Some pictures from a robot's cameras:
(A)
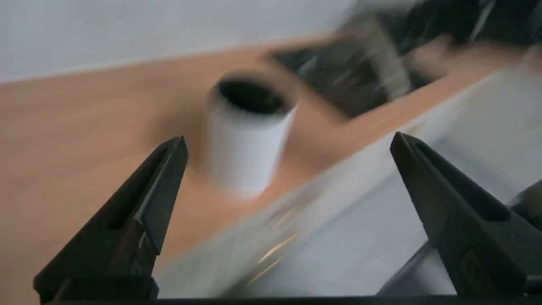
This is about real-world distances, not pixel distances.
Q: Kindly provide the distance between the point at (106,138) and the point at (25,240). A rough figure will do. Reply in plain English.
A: I'd say 24 centimeters.
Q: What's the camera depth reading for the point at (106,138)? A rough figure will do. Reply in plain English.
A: The point at (106,138) sits about 59 centimeters away.
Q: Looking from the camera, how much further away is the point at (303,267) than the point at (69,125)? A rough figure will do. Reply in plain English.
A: 73 centimeters behind.
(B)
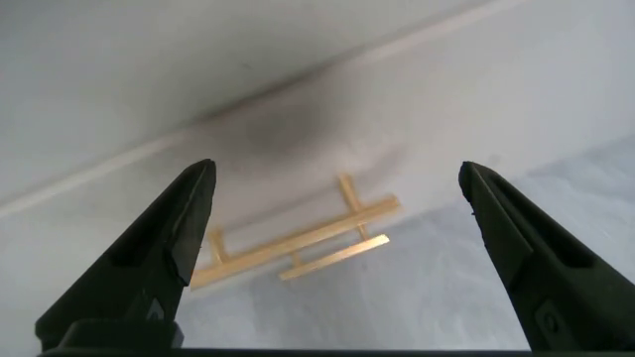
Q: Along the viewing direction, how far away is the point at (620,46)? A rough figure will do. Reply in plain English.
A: Around 21 centimeters.
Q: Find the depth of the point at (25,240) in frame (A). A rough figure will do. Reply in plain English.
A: 42 centimeters or so.
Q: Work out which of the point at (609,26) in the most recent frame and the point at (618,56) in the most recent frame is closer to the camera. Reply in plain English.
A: The nearer one is the point at (609,26) in the most recent frame.
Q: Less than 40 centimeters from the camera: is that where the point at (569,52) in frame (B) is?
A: Yes
